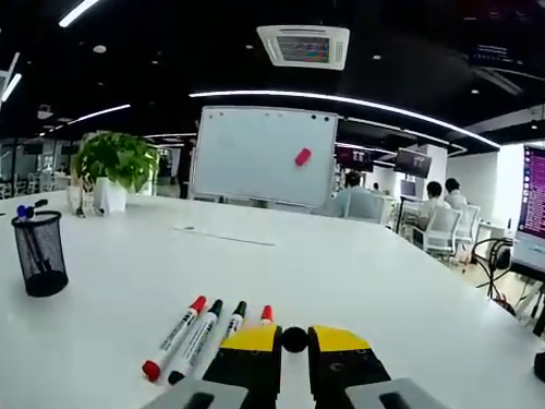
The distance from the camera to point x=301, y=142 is 136.0 cm.
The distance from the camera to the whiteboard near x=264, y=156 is 141.2 cm.
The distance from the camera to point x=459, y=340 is 17.4 cm.
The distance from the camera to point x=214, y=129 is 145.5 cm.
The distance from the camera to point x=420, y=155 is 285.2 cm.
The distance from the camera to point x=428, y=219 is 229.0 cm.
